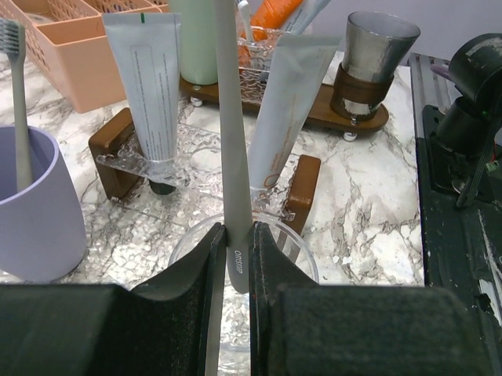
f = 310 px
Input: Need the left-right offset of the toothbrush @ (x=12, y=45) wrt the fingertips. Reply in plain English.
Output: Just about 0.137 meters left.
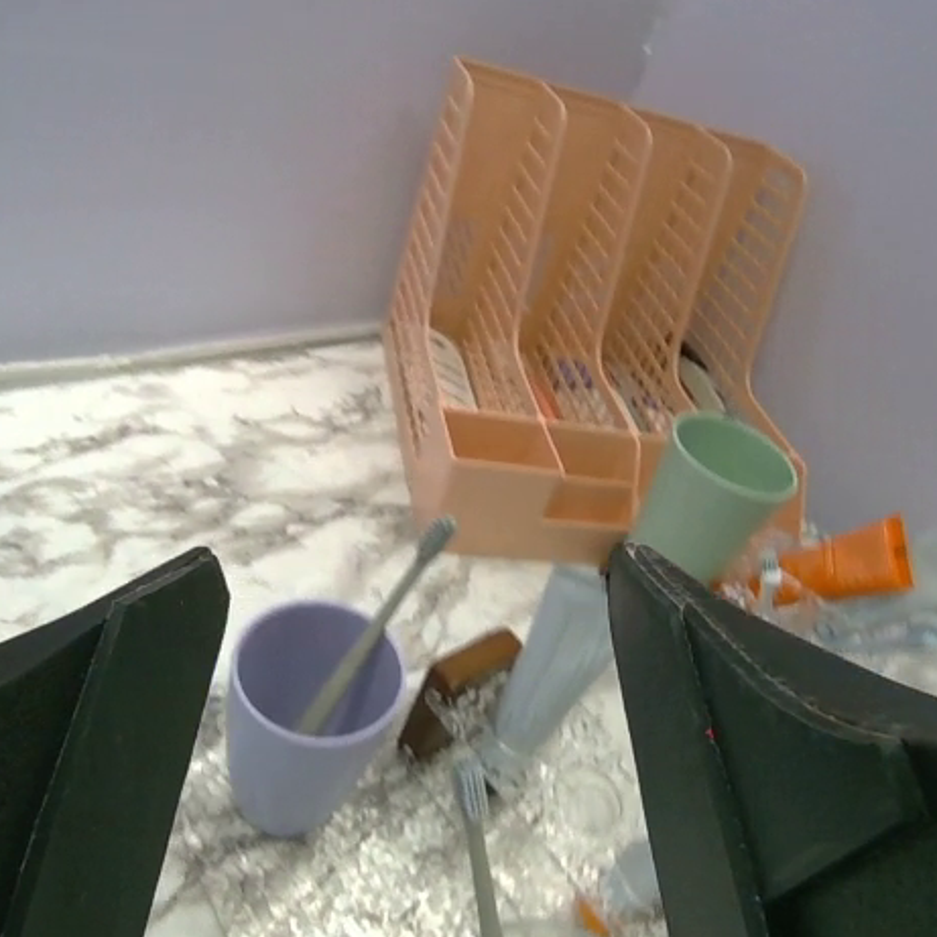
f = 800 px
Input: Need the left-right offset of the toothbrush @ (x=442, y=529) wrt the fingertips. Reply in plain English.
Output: Just about 0.004 meters right.
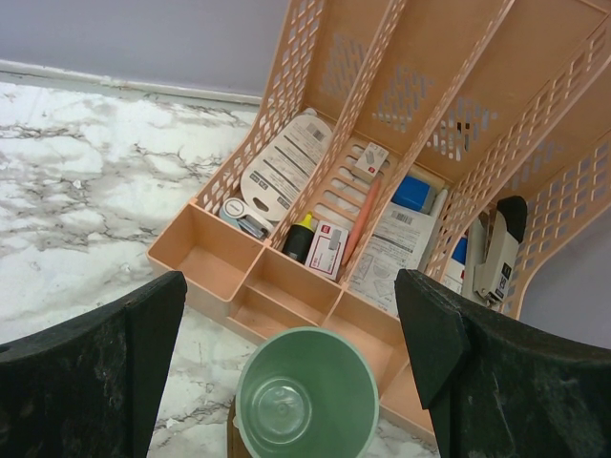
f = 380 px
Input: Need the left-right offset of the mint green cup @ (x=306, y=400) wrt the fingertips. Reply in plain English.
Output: Just about 0.007 meters right.
